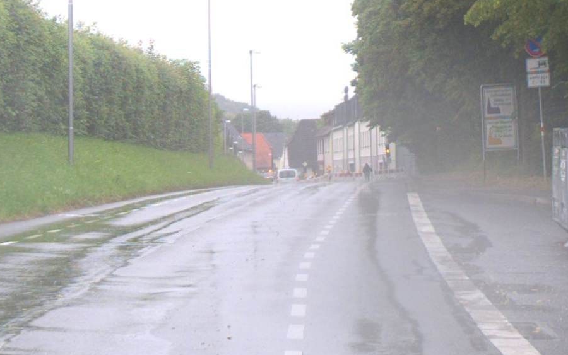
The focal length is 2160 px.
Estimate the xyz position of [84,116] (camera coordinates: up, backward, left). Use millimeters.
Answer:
(1766, -62992, 5837)

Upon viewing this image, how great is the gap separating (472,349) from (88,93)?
160 ft

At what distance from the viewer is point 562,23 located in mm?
40975

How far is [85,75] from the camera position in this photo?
6250cm

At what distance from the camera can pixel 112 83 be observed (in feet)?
227

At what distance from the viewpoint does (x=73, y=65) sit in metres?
60.2

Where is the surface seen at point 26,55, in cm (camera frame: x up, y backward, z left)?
(282, -5017, 599)

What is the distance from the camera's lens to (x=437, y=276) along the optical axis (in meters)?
22.0

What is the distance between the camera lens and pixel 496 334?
1632 centimetres

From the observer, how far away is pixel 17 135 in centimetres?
4888

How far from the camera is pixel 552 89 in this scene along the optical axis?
50.5m

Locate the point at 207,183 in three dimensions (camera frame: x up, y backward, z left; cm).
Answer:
(-19, -6903, 243)

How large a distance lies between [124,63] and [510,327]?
5437 cm

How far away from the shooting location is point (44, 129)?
184ft
